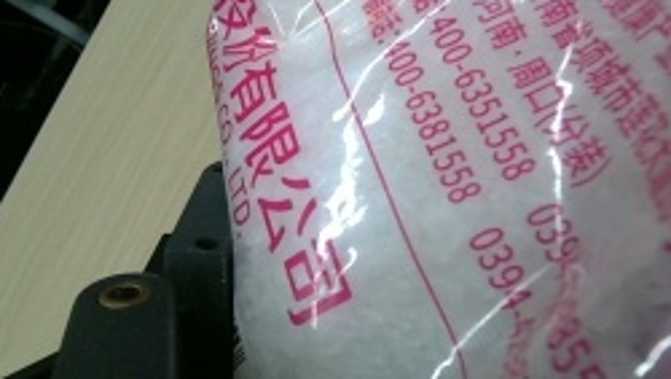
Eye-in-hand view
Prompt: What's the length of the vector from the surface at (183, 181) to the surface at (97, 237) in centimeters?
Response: 7.5 centimeters

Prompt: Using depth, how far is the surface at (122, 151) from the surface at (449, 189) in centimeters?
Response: 32.5 centimeters

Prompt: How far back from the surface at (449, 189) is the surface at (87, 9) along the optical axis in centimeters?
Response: 148.6 centimeters

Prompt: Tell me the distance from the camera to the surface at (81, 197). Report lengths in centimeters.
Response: 37.1 centimeters

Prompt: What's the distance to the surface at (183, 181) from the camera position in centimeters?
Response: 31.5 centimeters

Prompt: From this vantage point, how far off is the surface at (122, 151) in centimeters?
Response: 36.2 centimeters

